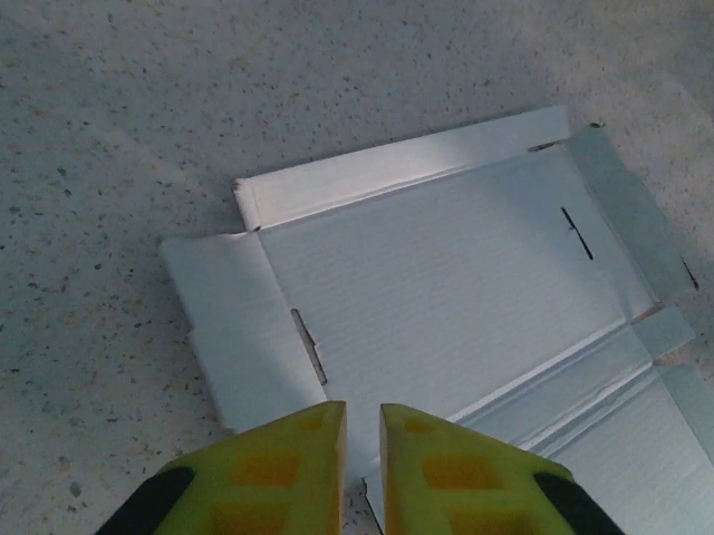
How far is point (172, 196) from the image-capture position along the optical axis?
218 mm

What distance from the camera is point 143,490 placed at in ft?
0.191

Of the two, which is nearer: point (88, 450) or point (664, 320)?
point (88, 450)

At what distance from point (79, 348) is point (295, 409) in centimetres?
9.6

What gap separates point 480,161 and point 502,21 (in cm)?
14.7

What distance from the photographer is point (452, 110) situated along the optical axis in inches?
11.62

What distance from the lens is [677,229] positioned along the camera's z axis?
318 mm

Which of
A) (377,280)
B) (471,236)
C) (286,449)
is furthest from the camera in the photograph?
(471,236)

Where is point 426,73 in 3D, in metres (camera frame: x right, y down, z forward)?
(0.049, -0.135, 0.301)

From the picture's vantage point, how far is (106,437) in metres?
0.174

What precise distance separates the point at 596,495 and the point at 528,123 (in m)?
0.240

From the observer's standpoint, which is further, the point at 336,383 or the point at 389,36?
the point at 389,36

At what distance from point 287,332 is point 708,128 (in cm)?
41.0

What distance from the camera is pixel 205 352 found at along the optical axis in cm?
19.7

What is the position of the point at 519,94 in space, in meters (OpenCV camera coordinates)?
(0.121, -0.129, 0.321)

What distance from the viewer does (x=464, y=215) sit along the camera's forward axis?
26.6 centimetres

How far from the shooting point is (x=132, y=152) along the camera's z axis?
0.723ft

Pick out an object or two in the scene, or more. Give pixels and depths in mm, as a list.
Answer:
- paper box [446, 290]: 243 mm
